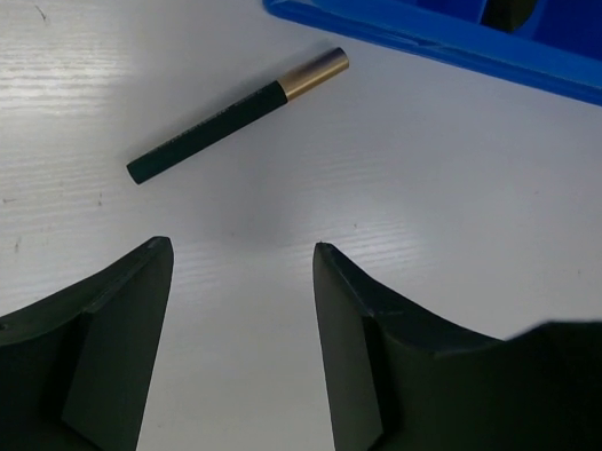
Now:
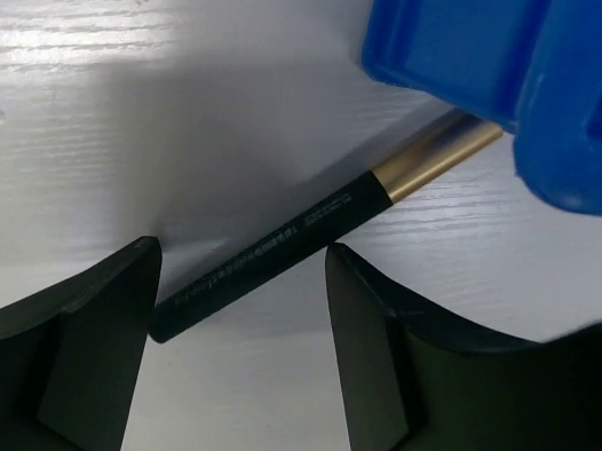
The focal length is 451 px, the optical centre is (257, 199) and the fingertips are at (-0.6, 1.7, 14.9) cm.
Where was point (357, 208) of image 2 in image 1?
[267, 101]
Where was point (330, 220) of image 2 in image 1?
[250, 104]
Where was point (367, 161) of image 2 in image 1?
[274, 74]
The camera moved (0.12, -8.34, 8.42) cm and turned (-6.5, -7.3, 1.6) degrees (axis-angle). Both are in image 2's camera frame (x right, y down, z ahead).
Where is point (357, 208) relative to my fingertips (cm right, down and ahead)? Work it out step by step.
In image 1: (267, 101)
Lens distortion: small
Corrected for the turn = (267, 101) rotated by (6.5, 7.3, -1.6) degrees = (323, 43)
Parallax in y = 43 - 208 = -165 px
Pixels from centre = 43 - 199 = -156 px
Depth = (focal length * move down - pixels from centre * move ahead) / parallax = (451 * (-8.34) - (-156) * 8.42) / (-165) = (-3761.34 - (-1313.52)) / (-165) = -2447.82 / (-165) = 14.8 cm
Right of the camera = (x - centre x) * depth / focal length = (357 - 257) * 14.8 / 451 = 3.3 cm
Down from the camera = (y - centre y) * depth / focal length = (208 - 199) * 14.8 / 451 = 0.3 cm
From the fingertips = (right, down, depth) - fingertips = (3.3, 0.3, 14.8) - (-0.6, 1.7, 14.9) = (3.9, -1.4, -0.1) cm
If I closed now, would that point be between the fingertips? maybe
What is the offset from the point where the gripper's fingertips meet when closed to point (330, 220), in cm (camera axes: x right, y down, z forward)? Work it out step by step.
In image 1: (250, 104)
Lens distortion: small
Corrected for the turn = (250, 104) rotated by (6.5, 7.3, -1.6) degrees = (305, 48)
Parallax in y = 48 - 220 = -172 px
Pixels from centre = 48 - 199 = -151 px
Depth = (focal length * move down - pixels from centre * move ahead) / parallax = (451 * (-8.34) - (-151) * 8.42) / (-172) = (-3761.34 - (-1271.42)) / (-172) = -2489.92 / (-172) = 14.5 cm
Right of the camera = (x - centre x) * depth / focal length = (330 - 257) * 14.5 / 451 = 2.3 cm
Down from the camera = (y - centre y) * depth / focal length = (220 - 199) * 14.5 / 451 = 0.7 cm
From the fingertips = (right, down, depth) - fingertips = (2.3, 0.7, 14.5) - (-0.6, 1.7, 14.9) = (2.9, -1.0, -0.4) cm
If I closed now, would that point be between the fingertips? maybe
